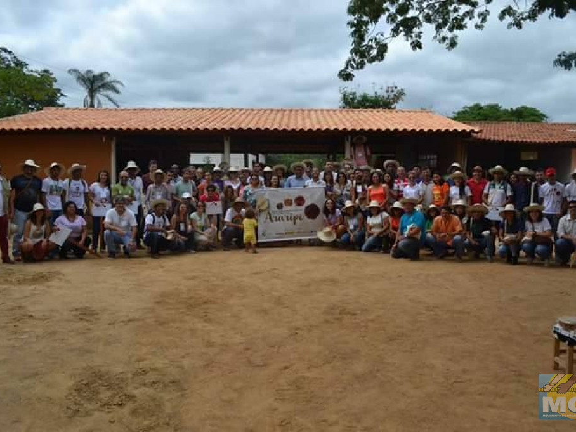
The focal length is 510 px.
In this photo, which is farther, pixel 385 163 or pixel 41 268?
pixel 385 163

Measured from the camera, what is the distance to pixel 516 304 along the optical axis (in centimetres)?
559

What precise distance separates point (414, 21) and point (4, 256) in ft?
23.4

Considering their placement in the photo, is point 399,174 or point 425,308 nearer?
point 425,308

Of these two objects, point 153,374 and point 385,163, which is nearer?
point 153,374

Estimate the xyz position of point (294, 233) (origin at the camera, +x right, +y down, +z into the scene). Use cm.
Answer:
(13, 34, 1019)

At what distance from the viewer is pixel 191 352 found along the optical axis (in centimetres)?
414

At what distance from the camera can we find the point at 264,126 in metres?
13.3

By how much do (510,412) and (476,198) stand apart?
6.43 meters

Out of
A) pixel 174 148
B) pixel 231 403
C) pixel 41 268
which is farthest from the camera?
pixel 174 148

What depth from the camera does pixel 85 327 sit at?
4826mm

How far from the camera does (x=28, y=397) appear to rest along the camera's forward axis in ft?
11.0

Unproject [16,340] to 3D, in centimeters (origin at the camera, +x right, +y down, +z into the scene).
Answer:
(-233, 106, 444)

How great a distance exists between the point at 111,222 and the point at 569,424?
24.9ft

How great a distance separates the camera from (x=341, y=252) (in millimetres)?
9210

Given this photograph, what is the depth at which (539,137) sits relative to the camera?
17.1 meters

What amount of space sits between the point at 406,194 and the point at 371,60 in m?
3.29

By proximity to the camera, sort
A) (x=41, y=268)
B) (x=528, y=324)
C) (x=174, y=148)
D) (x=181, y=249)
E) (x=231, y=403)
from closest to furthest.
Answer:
(x=231, y=403) → (x=528, y=324) → (x=41, y=268) → (x=181, y=249) → (x=174, y=148)

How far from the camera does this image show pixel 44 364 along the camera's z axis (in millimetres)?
3888

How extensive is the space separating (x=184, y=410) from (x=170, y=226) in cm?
633

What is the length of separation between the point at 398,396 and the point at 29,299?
4.49m

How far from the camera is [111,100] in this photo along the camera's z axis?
27.1 metres

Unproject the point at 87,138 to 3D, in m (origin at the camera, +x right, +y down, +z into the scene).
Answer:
(-5.19, -2.01, 13.40)
